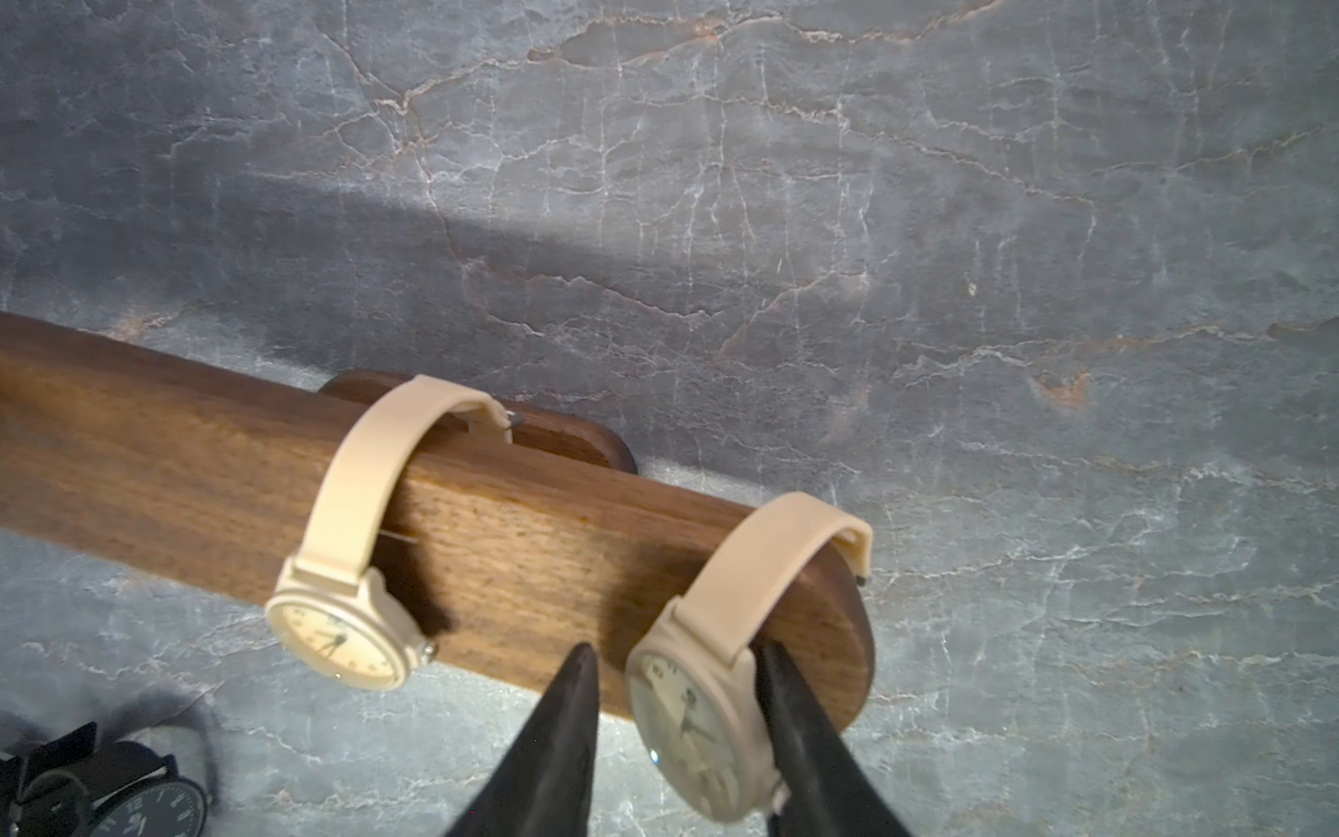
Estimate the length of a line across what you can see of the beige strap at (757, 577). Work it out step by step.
Real size ≈ 3.6 cm
Edge pixels: (684, 625), (853, 516)
Apparent size = sqrt((853 - 684)^2 + (625 - 516)^2) = 201 px
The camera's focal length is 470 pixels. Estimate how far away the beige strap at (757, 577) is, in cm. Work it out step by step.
Depth = focal length * real size / apparent size = 470 * 3.6 / 201 = 8.4 cm
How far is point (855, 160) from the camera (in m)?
0.172
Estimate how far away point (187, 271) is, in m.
0.198
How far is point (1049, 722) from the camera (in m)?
0.170
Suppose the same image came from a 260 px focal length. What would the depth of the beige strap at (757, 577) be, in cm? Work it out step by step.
Depth = focal length * real size / apparent size = 260 * 3.6 / 201 = 4.7 cm
